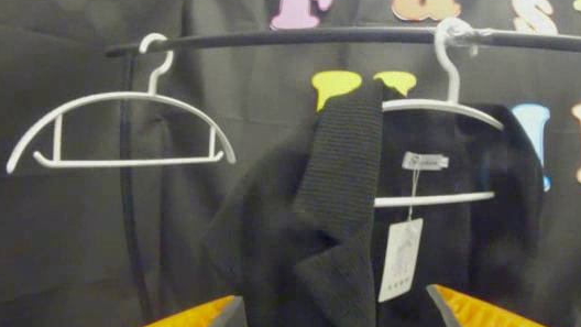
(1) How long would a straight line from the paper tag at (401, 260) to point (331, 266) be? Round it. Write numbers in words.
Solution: thirteen centimetres
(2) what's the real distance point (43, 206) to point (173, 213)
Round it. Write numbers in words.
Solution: fifty-one centimetres
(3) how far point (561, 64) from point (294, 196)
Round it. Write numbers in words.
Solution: one hundred eight centimetres
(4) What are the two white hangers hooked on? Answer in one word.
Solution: rod
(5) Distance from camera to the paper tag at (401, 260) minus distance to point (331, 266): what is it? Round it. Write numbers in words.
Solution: ten centimetres
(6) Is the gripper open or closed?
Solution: It is open.
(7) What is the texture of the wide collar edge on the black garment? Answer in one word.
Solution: ribbed
